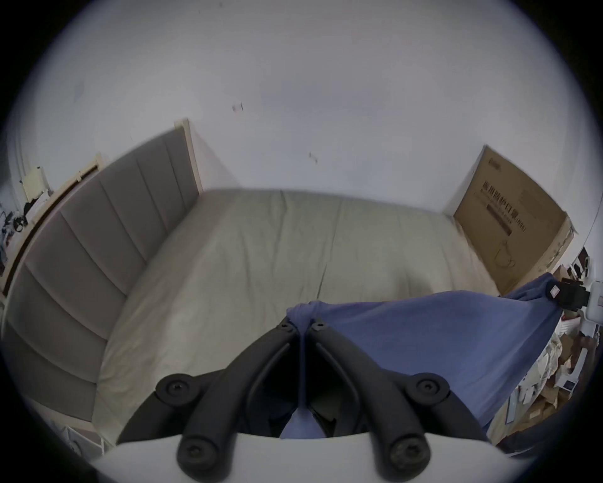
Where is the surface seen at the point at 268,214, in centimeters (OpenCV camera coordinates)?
(-13.4, -11.3, 70.5)

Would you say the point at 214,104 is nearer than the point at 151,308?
No

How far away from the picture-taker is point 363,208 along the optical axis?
2.548ft

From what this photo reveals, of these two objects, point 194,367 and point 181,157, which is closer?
point 194,367

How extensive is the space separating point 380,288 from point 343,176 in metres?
0.535

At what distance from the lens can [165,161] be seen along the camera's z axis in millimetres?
516

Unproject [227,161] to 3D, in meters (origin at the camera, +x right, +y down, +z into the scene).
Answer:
(-0.351, -0.384, 0.752)

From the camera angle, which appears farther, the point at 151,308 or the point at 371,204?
the point at 371,204

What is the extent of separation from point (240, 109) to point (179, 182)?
16.01 inches

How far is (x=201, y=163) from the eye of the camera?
0.748 meters

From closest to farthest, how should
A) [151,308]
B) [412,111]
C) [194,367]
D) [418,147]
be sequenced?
1. [194,367]
2. [151,308]
3. [412,111]
4. [418,147]

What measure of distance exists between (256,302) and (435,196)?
3.330ft

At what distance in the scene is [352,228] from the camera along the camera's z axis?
2.199 feet

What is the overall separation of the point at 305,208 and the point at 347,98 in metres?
0.499

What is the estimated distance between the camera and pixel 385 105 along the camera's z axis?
0.538 meters

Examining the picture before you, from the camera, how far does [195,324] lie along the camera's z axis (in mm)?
372

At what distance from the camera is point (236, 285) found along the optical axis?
0.465 m

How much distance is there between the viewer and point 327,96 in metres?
0.544

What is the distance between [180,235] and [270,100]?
0.648 meters

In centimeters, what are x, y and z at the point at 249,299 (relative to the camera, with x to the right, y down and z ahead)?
(-13.5, 14.9, 44.0)

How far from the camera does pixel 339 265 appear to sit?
0.537 meters

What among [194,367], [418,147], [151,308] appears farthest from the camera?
[418,147]

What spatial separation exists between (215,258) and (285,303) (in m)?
0.272
